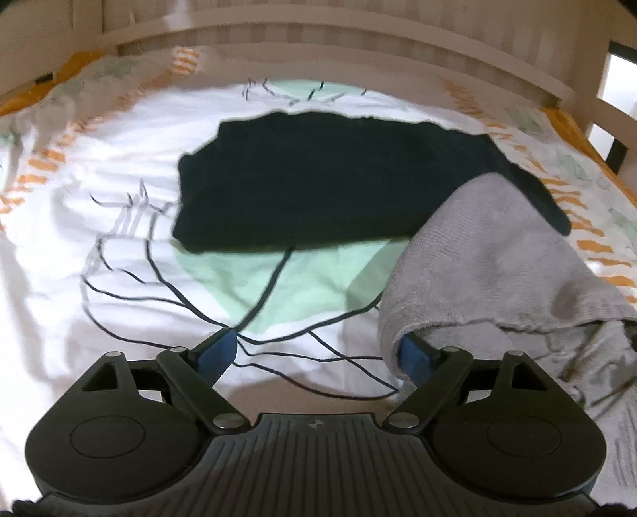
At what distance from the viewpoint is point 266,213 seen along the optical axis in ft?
0.77

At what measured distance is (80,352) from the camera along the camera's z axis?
0.431 feet

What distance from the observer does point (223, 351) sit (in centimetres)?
11.5

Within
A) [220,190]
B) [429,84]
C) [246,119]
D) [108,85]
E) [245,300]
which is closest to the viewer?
[245,300]

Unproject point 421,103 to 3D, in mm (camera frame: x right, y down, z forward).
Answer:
(231, -352, 544)

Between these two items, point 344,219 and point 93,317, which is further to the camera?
point 344,219

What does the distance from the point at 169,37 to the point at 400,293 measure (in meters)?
1.09

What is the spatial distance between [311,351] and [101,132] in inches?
19.18

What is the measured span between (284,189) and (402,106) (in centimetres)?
37.7

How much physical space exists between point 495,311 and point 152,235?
0.855ft

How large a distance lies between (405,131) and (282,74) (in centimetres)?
44.5

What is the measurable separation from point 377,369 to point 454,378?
0.09m

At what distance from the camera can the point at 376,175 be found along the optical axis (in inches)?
10.79

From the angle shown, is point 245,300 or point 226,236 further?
point 226,236

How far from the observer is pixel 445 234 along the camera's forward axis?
198 millimetres

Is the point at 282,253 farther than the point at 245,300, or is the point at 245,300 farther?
the point at 282,253

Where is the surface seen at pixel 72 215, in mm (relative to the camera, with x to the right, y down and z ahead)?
(-242, -50, 219)

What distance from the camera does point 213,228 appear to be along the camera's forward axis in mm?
215

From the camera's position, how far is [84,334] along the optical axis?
13.9 cm

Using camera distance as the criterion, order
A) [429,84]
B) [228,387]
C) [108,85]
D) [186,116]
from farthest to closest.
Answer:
[429,84]
[108,85]
[186,116]
[228,387]

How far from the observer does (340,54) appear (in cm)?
73.0

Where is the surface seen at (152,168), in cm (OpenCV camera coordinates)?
(-18.7, -11.3, 29.3)

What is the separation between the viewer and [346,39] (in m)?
0.73
